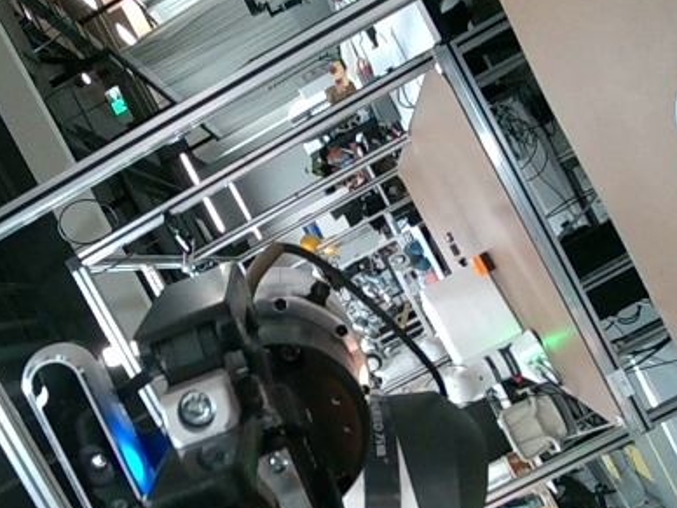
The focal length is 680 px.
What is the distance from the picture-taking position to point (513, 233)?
80.94 inches

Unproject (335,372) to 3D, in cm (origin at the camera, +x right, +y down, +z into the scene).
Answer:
(-0.1, 4.6, 25.9)

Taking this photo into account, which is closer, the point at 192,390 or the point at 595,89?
the point at 192,390

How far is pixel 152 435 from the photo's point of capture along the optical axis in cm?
29.1

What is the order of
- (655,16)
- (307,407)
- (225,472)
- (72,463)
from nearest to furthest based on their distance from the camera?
(225,472) → (307,407) → (72,463) → (655,16)

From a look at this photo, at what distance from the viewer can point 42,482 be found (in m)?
1.221

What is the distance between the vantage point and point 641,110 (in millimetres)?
915

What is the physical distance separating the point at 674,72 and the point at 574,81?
0.935ft

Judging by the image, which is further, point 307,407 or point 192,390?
point 307,407

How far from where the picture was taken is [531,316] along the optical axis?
7.868 feet

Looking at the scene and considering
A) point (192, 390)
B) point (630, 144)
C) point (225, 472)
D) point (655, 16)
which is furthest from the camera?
point (630, 144)

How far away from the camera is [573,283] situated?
6.121 feet

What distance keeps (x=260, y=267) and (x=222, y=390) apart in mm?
152

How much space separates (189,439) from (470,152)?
2.031 m

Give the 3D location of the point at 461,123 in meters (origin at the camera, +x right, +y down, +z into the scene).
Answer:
(0.359, -0.378, 2.016)

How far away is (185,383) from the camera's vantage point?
0.535ft

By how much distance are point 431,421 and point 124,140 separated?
979mm

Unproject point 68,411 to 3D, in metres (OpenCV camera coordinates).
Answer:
(-0.113, 0.066, 0.276)

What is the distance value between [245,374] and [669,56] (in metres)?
0.781

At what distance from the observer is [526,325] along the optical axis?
101.82 inches

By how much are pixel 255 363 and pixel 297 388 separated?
0.243ft

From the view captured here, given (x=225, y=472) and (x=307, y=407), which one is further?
(x=307, y=407)

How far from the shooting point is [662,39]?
0.788m
